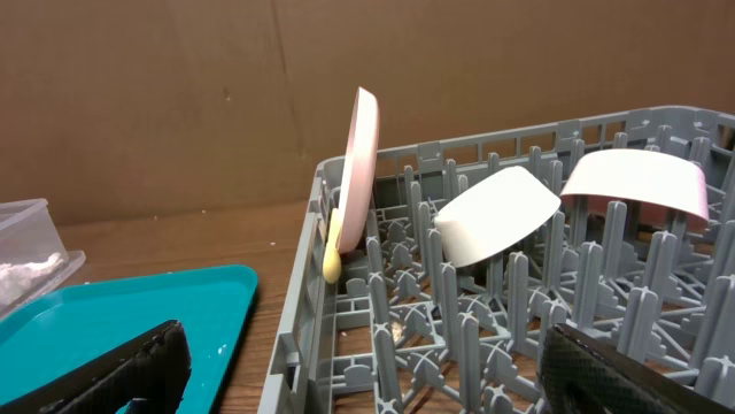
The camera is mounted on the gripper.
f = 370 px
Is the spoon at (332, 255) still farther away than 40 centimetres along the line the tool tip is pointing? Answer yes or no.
No.
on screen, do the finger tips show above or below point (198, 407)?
Above.
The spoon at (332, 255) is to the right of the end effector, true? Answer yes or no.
No.
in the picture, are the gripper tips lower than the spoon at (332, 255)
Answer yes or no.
Yes.
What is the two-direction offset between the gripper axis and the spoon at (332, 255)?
Left by 3.1 centimetres, then down by 11.7 centimetres.
